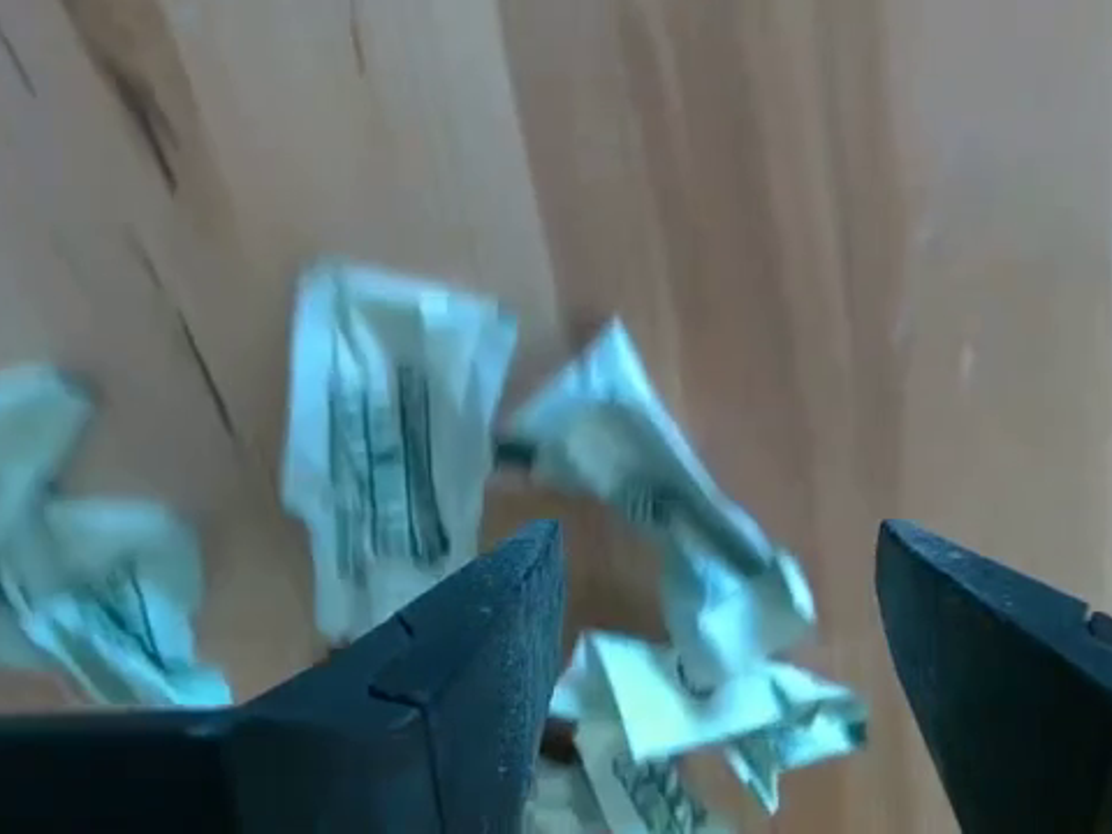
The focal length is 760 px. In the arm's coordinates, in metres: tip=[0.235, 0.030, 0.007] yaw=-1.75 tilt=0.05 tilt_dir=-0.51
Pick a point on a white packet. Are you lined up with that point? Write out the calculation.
White packet: at (401, 339)
Where the gripper would land: (724, 506)
Error right in the image ≈ -0.050 m
Error up in the image ≈ 0.028 m
Image right, in the arm's axes = (cos(yaw), sin(yaw)) = (cos(-1.75), sin(-1.75)) = (-0.178, -0.984)
Image up, in the arm's axes = (-sin(yaw), cos(yaw)) = (0.984, -0.178)
Move = error right · image right + error up · image up = -0.050 · (-0.178, -0.984) + 0.028 · (0.984, -0.178) = (0.036, 0.044) m
Goal = tip + move = (0.235, 0.030) + (0.036, 0.044) = (0.271, 0.074) m
Distance to move = √(0.036² + 0.044²) = 0.057 m
Lined up (within 0.02 m)? 0.057 ≥ 0.02, so no
